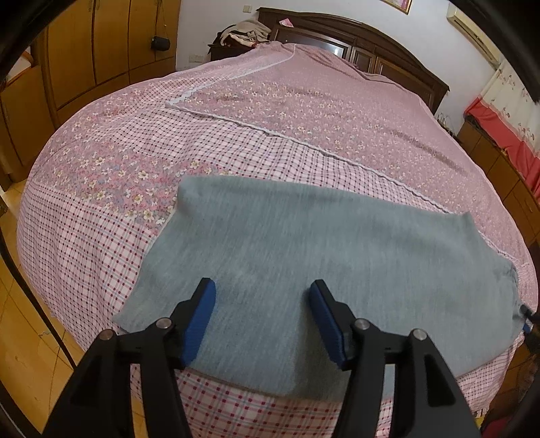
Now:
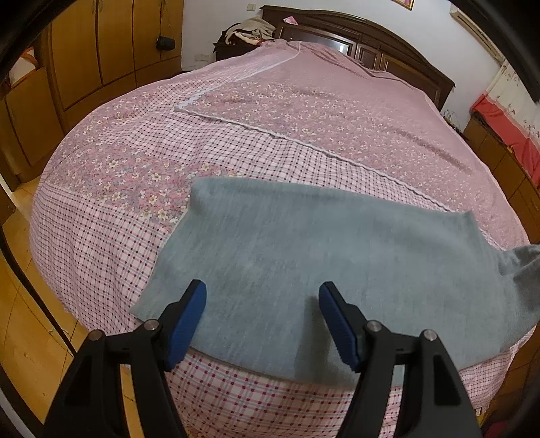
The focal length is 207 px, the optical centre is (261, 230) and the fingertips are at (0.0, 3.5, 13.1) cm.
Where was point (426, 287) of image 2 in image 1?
[427, 291]
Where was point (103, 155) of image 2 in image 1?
[90, 152]
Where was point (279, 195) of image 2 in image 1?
[273, 195]
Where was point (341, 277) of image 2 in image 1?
[339, 285]
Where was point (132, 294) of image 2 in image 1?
[115, 301]
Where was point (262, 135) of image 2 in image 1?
[255, 132]
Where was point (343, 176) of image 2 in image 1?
[341, 175]
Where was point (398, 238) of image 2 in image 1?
[399, 240]
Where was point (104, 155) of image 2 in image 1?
[91, 152]
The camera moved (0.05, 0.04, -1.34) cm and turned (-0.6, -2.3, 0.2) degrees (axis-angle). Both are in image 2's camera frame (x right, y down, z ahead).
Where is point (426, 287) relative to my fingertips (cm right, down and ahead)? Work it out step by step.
Same point in image 1: (427, 291)
Lens distortion: too large to triangulate
Depth ≈ 13.9 cm
Right of the camera ≈ 15.0 cm
Down from the camera ≈ 5.2 cm
From the fingertips = (right, down, depth) − fingertips = (15.0, 5.2, 13.9) − (0.0, 3.5, 13.1) = (15.0, 1.7, 0.8) cm
Between the fingers? no
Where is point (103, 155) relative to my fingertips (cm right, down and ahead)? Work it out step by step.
Same point in image 1: (90, 152)
Lens distortion: too large to triangulate
Depth ≈ 18.5 cm
Right of the camera ≈ -19.1 cm
Down from the camera ≈ -9.1 cm
From the fingertips = (right, down, depth) − fingertips = (-19.1, -9.1, 18.5) − (0.0, 3.5, 13.1) = (-19.1, -12.6, 5.4) cm
Between the fingers? no
